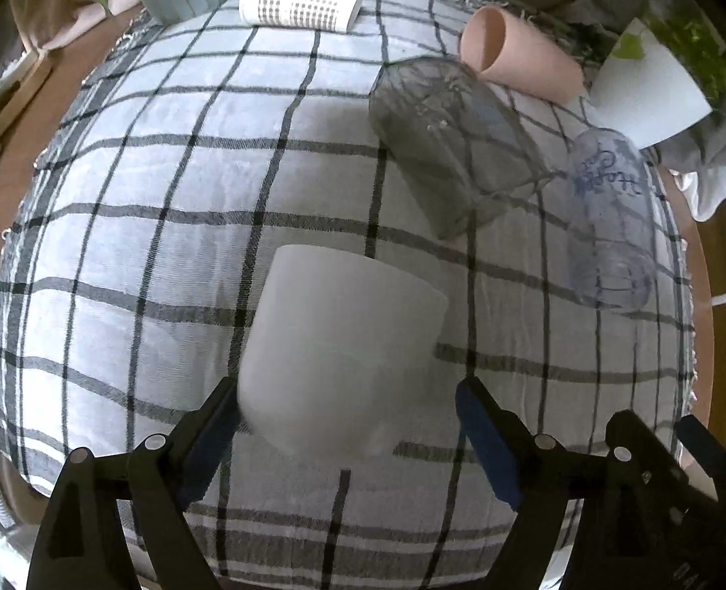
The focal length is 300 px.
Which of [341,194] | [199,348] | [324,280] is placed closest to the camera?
[324,280]

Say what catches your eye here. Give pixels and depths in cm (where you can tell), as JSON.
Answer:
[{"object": "checked cloth", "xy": [155, 240], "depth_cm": 13.9}, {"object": "smoky grey tumbler", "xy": [447, 146], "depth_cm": 11.6}, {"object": "white dotted cup", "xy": [299, 3]}, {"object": "pink cup", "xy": [516, 57]}]

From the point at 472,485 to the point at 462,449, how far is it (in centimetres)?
2.6

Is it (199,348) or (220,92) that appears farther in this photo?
(220,92)

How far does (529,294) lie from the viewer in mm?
166

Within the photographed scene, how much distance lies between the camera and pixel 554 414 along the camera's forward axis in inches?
6.01

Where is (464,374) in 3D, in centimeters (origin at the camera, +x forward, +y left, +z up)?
(14.9, -5.4, -4.2)

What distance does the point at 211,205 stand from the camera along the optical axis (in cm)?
14.8

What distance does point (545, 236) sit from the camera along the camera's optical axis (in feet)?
0.581

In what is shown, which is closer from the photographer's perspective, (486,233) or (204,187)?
(204,187)

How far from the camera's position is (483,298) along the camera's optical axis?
16.0 cm

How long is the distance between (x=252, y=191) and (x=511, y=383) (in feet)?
0.591

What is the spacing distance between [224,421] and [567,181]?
27.6cm

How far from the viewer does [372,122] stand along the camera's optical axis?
6.69 inches

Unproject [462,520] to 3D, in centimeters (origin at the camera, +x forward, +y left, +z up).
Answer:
(13.2, -5.9, -12.8)

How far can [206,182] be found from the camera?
5.89 inches

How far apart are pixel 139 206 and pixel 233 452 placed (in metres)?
0.150

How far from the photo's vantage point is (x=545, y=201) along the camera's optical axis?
18.5 centimetres
